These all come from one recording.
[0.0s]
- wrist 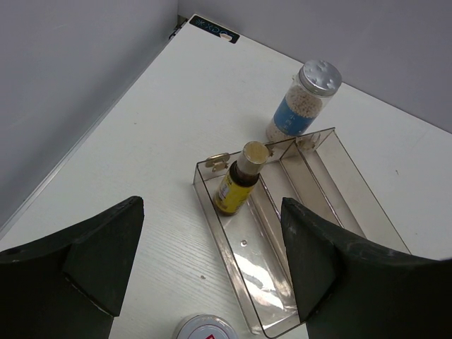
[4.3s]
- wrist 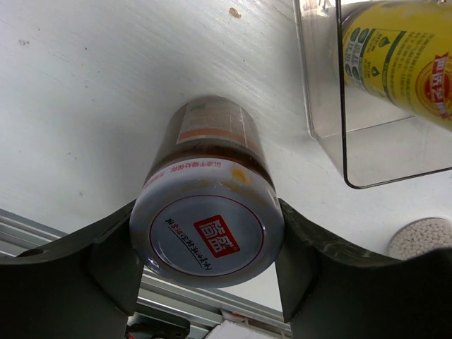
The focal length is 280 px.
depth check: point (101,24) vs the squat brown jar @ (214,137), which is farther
point (101,24)
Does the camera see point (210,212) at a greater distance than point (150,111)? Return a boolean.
false
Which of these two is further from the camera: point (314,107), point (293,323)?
point (314,107)
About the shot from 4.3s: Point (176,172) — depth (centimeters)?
9cm
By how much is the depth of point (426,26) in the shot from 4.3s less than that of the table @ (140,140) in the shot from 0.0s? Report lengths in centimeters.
35cm
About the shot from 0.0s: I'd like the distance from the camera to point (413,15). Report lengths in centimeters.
46cm
